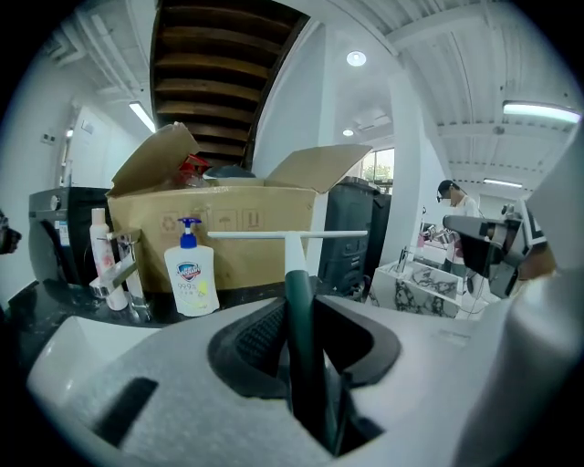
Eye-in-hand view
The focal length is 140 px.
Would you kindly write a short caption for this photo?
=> A T-shaped tool with a pale crossbar stands in front of a sink counter in a white room with wooden stairs overhead.
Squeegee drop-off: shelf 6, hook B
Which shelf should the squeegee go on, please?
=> The squeegee should go on shelf 6.
depth of the soap bottle located at column 190, row 274
Report lengths in centimetres. Tell me briefly.
=> 20.4 cm or so.
Give the depth of the cardboard box located at column 229, row 215 relative to the camera. Report lengths in centimetres. Tell me briefly.
=> Looks like 27.0 cm.
Distance of the surface at column 184, row 233 from the lens, in centimetres? Tell me briefly.
=> 20.8 cm or so.
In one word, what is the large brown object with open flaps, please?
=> Box
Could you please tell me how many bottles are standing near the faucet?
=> There are two bottles near the faucet.
